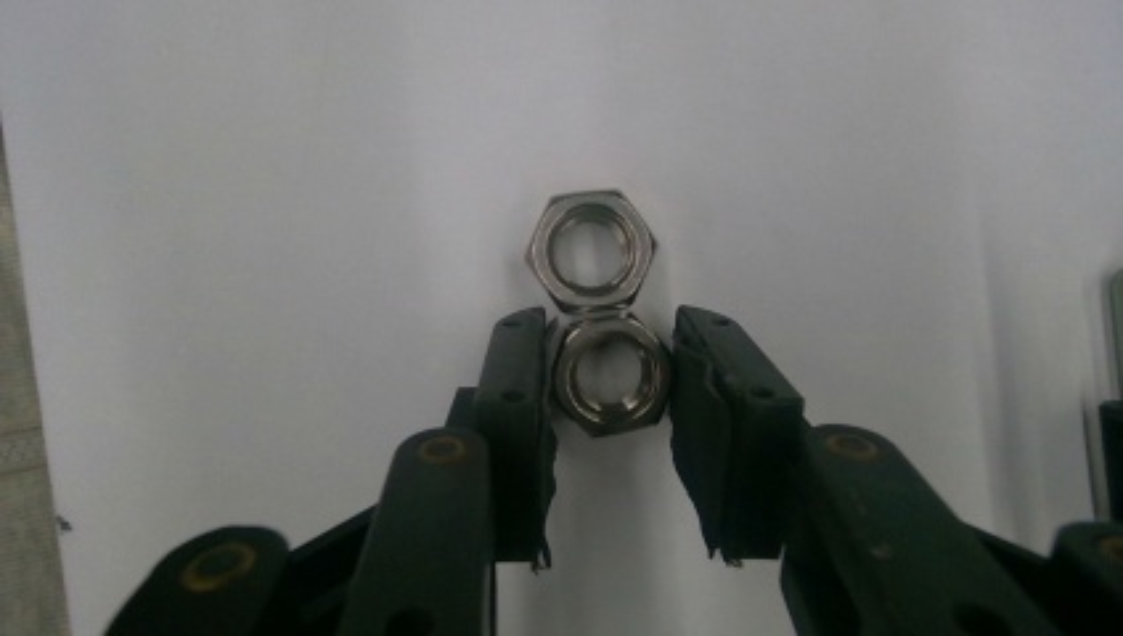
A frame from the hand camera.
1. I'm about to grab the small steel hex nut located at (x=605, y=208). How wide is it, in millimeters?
Approx. 19 millimeters.
